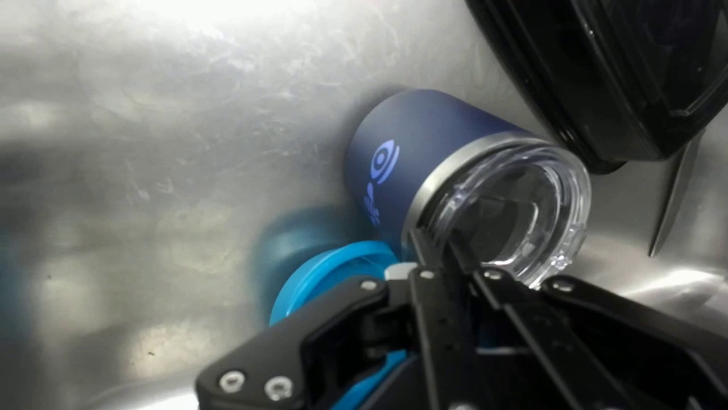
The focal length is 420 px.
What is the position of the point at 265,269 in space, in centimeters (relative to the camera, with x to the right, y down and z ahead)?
(-6.1, 3.9, 26.0)

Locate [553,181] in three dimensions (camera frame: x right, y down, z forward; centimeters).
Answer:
(8.1, -1.1, 17.9)

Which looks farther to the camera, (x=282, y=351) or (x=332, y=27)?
(x=332, y=27)

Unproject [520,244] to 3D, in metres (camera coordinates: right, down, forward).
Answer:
(0.072, 0.017, 0.194)

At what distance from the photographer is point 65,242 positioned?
8.55 inches

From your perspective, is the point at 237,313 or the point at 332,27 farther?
the point at 237,313

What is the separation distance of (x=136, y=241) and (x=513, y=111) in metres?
0.250

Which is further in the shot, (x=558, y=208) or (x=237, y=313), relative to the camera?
(x=237, y=313)

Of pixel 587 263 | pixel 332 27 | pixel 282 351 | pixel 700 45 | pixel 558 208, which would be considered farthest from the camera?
pixel 587 263

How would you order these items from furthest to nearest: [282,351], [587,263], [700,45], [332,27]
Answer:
1. [587,263]
2. [700,45]
3. [332,27]
4. [282,351]

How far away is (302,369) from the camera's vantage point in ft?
0.294

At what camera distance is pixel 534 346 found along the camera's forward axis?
8.9 cm

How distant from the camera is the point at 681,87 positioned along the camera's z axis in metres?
0.259

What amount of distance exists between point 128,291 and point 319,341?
0.186 m

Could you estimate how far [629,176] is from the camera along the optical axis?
34.2 cm

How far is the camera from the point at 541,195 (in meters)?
0.183

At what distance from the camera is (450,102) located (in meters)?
0.213

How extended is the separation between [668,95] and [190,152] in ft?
0.938

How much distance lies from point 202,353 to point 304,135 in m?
0.151

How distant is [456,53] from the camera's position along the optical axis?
260mm

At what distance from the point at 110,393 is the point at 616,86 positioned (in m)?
0.346

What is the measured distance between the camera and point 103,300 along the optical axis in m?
0.232

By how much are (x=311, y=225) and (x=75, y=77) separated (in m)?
0.142
